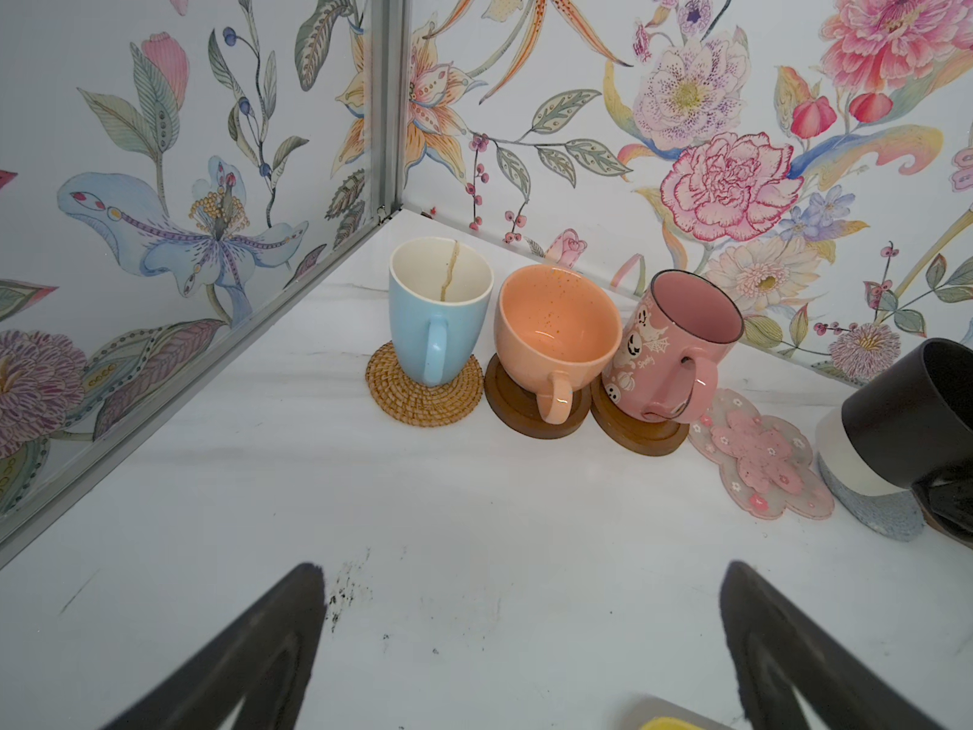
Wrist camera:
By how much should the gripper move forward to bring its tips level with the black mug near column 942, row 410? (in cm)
15.8 centimetres.
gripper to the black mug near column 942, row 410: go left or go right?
Right.
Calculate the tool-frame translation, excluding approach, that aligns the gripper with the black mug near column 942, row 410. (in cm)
27.6 centimetres to the right; 6.1 centimetres down.
